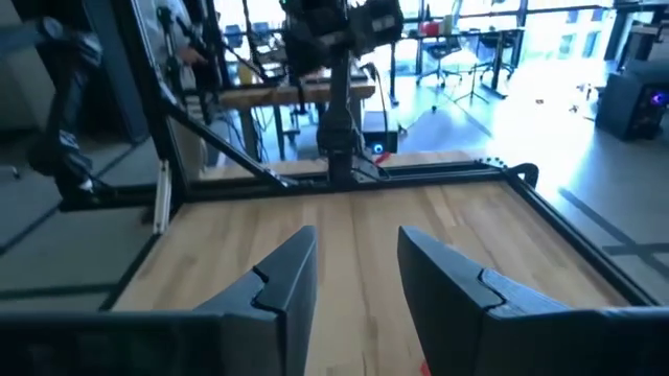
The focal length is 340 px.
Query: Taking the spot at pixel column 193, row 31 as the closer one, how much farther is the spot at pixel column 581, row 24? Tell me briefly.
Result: Roughly 2.173m farther from the camera.
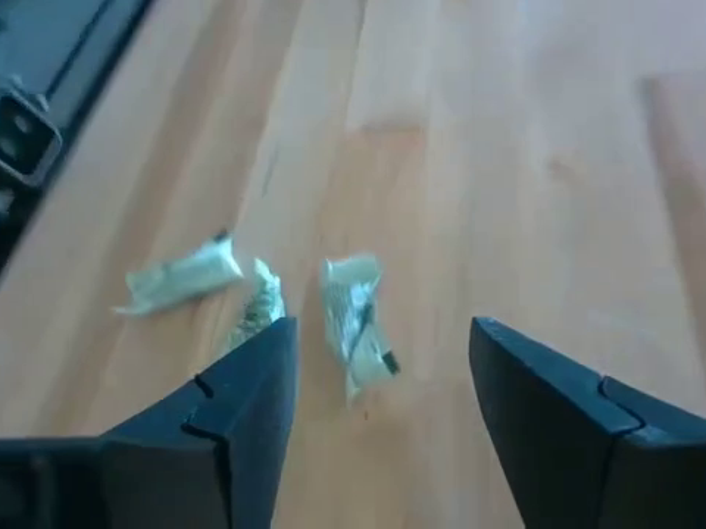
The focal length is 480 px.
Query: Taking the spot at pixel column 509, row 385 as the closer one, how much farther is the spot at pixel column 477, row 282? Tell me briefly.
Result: Roughly 0.087m farther from the camera.
